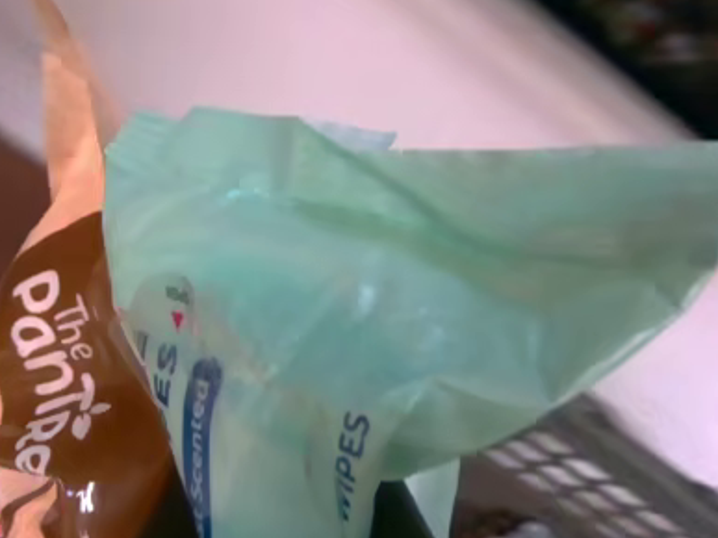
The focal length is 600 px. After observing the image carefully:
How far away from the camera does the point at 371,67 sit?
425mm

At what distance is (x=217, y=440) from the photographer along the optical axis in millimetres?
67

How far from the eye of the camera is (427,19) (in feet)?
1.28

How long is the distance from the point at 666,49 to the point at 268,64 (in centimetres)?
26.8

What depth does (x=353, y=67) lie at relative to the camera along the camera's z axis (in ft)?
1.41

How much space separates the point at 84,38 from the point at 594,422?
1.593 ft

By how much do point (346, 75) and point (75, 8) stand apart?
0.741 feet

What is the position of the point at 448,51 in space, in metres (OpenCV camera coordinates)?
(0.058, -0.144, 0.403)

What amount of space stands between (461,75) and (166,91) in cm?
24.2

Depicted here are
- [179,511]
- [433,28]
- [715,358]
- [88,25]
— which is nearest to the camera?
[179,511]

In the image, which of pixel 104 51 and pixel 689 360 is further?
pixel 689 360

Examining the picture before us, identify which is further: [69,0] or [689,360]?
[689,360]

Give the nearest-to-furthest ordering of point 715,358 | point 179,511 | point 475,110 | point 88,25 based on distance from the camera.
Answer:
1. point 179,511
2. point 475,110
3. point 88,25
4. point 715,358

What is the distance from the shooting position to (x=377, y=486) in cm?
7.3

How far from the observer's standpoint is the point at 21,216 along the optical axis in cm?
54.9

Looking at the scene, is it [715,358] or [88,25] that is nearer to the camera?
[88,25]

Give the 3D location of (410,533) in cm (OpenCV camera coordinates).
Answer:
(0.5, 2.8, 6.5)

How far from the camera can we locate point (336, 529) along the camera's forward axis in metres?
0.07

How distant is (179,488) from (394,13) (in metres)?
0.38

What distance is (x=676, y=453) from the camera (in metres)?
0.62

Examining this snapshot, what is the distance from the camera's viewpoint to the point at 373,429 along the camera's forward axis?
68mm

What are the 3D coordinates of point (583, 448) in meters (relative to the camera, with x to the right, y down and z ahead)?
(0.156, 0.126, 0.442)

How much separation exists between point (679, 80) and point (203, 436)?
0.43 metres
